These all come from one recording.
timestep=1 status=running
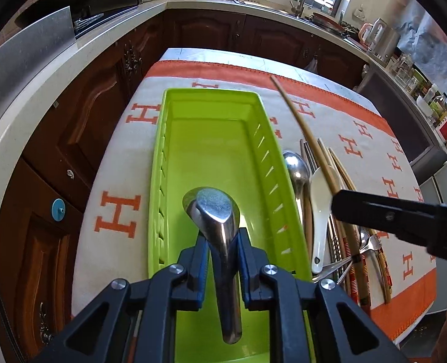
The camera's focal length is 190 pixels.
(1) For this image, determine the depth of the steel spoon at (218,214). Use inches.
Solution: 4.9
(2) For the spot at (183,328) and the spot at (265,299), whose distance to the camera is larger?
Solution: spot at (183,328)
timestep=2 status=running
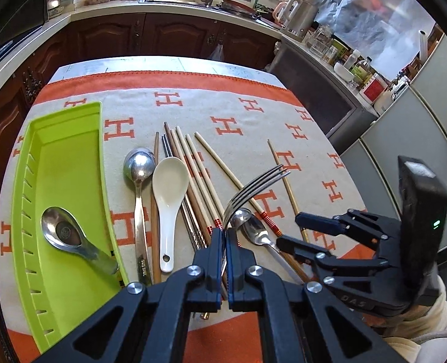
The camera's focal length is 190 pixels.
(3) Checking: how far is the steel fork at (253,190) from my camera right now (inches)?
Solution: 5.0
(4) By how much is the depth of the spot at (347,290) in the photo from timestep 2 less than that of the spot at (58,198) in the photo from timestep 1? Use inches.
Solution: 4.8
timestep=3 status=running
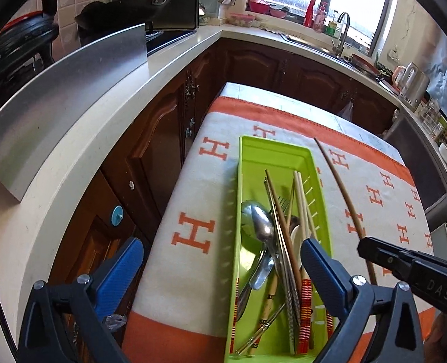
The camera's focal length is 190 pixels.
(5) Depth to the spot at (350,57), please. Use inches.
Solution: 32.8
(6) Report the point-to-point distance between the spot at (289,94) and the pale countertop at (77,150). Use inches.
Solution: 37.8
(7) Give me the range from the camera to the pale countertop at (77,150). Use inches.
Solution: 6.1
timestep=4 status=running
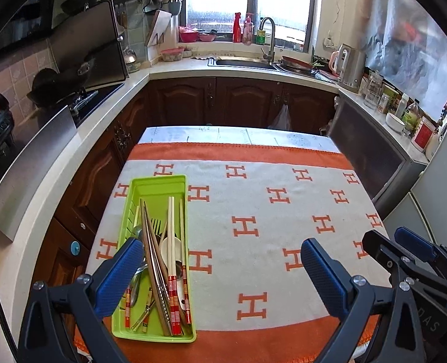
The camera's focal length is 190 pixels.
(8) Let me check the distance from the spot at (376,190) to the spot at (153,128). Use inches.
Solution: 38.2
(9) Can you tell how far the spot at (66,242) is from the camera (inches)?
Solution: 12.1
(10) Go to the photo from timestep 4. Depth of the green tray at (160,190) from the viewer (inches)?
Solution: 15.1
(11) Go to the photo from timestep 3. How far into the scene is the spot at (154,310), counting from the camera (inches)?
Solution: 6.3
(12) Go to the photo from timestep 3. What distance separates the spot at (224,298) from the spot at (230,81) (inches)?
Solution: 37.3
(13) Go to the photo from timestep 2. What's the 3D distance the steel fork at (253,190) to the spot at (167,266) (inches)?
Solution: 4.4
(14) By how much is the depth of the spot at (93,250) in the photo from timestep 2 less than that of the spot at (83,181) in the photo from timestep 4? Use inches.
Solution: 10.6
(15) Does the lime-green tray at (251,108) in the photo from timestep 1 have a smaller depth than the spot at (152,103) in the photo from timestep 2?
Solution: Yes
